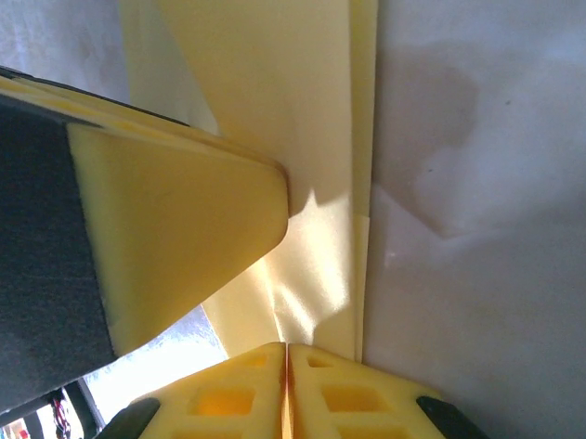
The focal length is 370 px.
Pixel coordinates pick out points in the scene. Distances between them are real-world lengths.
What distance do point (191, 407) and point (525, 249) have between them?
6.0cm

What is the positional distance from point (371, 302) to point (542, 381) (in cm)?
3.1

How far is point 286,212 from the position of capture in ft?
0.267

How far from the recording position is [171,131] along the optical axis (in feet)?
0.243

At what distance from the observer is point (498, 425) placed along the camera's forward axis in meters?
0.061

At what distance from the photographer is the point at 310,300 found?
8.6 cm

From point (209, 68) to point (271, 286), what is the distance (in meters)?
0.059

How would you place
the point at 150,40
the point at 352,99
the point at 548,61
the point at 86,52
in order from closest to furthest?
1. the point at 548,61
2. the point at 352,99
3. the point at 150,40
4. the point at 86,52

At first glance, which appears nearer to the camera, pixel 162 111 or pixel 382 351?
pixel 382 351

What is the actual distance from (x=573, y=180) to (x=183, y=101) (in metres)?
0.097

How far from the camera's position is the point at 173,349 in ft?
0.505

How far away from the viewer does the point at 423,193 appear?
0.063m

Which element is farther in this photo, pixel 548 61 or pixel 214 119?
pixel 214 119

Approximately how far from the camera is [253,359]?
3.17 inches

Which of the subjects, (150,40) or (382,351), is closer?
(382,351)

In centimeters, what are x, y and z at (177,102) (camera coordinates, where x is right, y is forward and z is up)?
(-3.5, 11.1, 3.5)

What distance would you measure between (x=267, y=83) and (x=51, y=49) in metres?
0.176

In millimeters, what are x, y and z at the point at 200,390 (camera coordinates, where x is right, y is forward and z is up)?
(-17, 68, -32)

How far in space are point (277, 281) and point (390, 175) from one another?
0.137 ft

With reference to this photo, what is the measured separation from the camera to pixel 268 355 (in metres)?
0.081

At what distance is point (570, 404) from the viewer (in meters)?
0.053

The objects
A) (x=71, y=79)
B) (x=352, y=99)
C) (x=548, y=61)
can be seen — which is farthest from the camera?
(x=71, y=79)

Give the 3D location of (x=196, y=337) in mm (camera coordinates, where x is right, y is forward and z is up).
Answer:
(-36, 136, -44)
